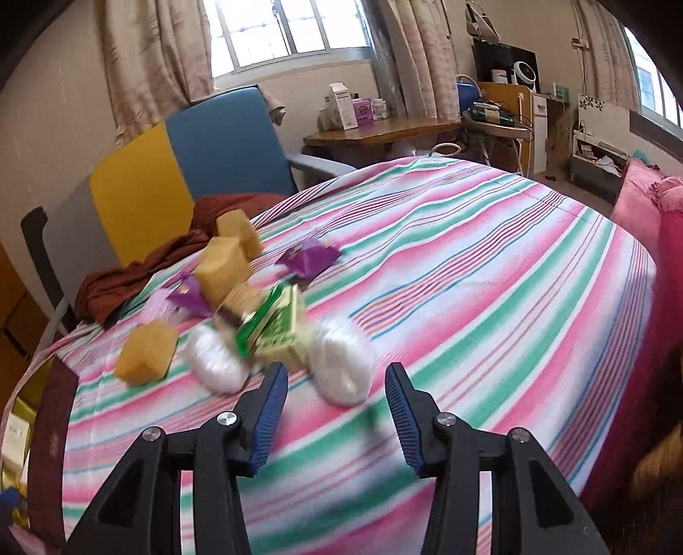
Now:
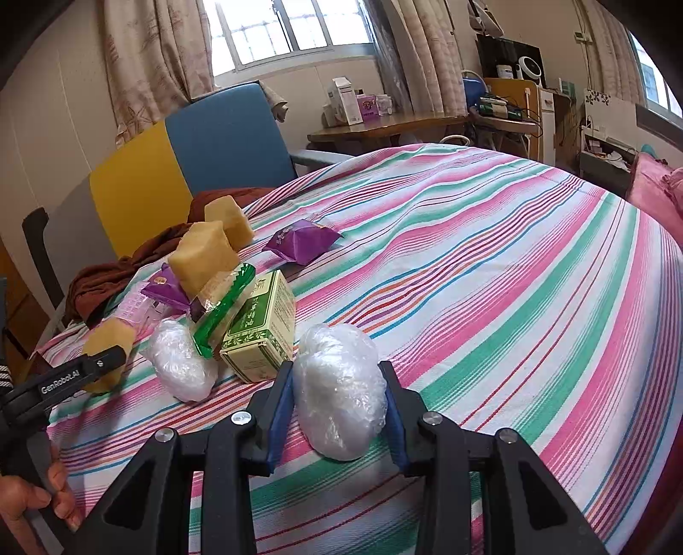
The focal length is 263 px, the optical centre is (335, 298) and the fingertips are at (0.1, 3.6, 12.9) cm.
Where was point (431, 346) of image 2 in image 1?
[415, 349]
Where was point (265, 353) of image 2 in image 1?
[292, 354]
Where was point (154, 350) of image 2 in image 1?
[194, 351]
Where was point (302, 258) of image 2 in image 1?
[311, 273]
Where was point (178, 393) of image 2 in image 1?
[216, 386]
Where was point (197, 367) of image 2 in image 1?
[234, 364]
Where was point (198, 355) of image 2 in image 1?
[235, 355]
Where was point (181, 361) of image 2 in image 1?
[221, 360]
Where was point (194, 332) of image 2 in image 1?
[235, 337]
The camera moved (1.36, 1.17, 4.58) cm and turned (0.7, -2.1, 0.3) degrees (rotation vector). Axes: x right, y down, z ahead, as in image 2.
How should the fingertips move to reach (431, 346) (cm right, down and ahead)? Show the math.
In image 1: (415, 349)
Lens distortion: small
Without the rotation = (415, 349) rotated by (-0.7, 2.1, -0.3) degrees = (426, 353)
Parallax in y = 353 - 346 = 7 px, too small to triangulate
Depth by eye: about 13.2 cm
Right of the camera: about 5.1 cm
Down from the camera: about 2.5 cm
Offset = (right, down, depth) - fingertips = (5.1, 2.5, 13.2) - (0.1, 3.6, 12.9) = (5.0, -1.1, 0.3) cm
Between the fingers? no
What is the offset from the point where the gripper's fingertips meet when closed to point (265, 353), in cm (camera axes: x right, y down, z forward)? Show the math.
In image 1: (292, 354)
Lens distortion: small
Without the rotation = (292, 354) rotated by (-0.7, 2.1, -0.3) degrees = (302, 357)
Parallax in x = 302 - 265 = 37 px
Pixels from centre = 302 - 335 = -33 px
Depth = (focal length * move right - pixels from centre * move ahead) / parallax = (263 * 1.36 - (-33) * 4.58) / 37 = (357.68 - (-151.14)) / 37 = 508.82 / 37 = 13.8 cm
Right of the camera: about -3.8 cm
Down from the camera: about 3.0 cm
Offset = (right, down, depth) - fingertips = (-3.8, 3.0, 13.8) - (0.1, 3.6, 12.9) = (-3.9, -0.6, 0.9) cm
Between the fingers? maybe
